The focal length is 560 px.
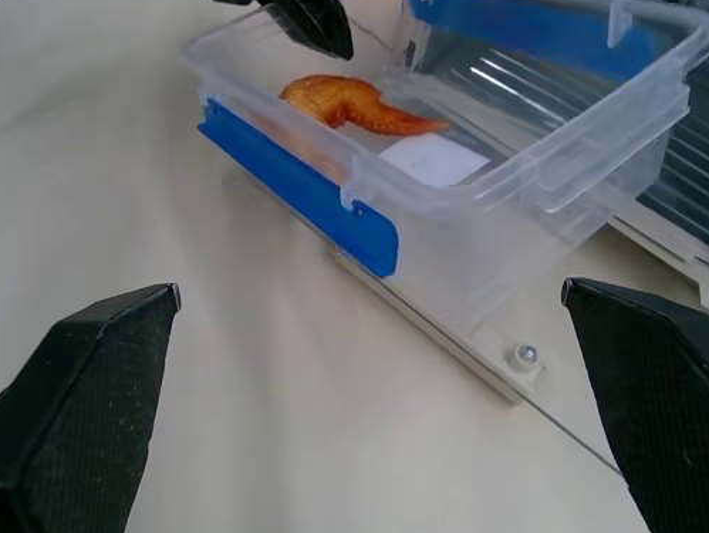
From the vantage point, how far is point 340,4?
0.30 metres

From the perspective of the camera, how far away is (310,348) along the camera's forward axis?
281mm

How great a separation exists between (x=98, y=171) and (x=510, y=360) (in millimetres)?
257

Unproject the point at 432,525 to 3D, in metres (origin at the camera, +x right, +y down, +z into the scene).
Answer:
(0.033, 0.109, 0.239)

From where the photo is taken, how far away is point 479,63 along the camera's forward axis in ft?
1.25

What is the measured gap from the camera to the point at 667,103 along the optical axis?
0.23m

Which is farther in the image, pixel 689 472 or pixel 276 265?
pixel 276 265

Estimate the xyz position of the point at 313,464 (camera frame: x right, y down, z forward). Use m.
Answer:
(-0.018, 0.087, 0.249)

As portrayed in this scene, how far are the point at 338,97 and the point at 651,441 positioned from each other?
26.5 centimetres

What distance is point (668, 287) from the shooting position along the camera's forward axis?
1.065ft

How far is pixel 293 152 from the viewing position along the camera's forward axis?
9.45 inches

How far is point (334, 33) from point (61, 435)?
0.29 m

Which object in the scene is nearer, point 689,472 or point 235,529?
point 689,472

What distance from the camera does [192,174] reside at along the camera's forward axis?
0.34m

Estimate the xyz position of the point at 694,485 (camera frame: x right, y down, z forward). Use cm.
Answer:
(4.1, 2.6, 6.8)

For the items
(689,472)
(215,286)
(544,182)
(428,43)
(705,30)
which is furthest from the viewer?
(428,43)

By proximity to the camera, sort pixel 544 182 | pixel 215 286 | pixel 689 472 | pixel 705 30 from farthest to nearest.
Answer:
pixel 215 286 → pixel 705 30 → pixel 544 182 → pixel 689 472

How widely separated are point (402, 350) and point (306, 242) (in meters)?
0.08

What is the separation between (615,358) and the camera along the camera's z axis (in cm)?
8.6

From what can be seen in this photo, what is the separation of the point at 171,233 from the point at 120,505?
25.0cm

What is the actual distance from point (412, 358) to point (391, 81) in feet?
0.62

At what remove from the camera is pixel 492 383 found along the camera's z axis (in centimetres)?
27.9
